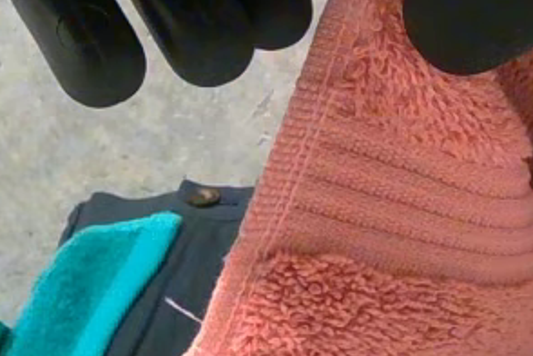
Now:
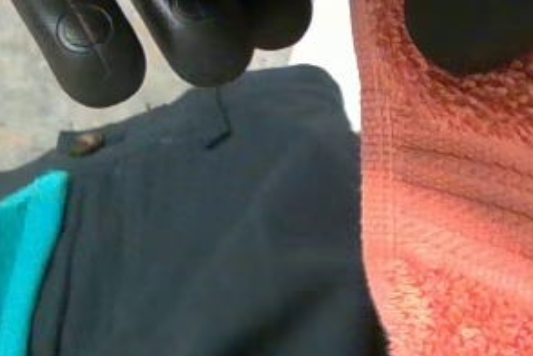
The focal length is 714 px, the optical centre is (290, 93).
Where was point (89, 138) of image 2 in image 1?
[207, 194]
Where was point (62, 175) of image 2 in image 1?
[176, 218]
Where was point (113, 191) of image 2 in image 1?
[216, 247]
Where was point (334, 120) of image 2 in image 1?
hidden
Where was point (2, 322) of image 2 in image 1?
[87, 329]
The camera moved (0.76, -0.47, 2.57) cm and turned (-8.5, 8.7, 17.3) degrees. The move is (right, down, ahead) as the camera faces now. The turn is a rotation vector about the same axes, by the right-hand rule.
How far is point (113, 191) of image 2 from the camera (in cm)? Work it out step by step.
Same point in image 1: (216, 247)
Lens distortion: small
Without the rotation = (216, 247) rotated by (8.5, -8.7, -17.3) degrees = (142, 174)
Parallax in x = 142 - 113 = 29 px
Pixels from centre = 142 - 290 = -148 px
Depth = (focal length * move right - pixels from centre * move ahead) / parallax = (714 * 0.76 - (-148) * 2.57) / 29 = (542.64 - (-380.36)) / 29 = 923 / 29 = 31.8 cm
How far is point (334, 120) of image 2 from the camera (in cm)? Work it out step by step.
Same point in image 1: hidden, so can't triangulate
Depth by eye ~ 31.6 cm
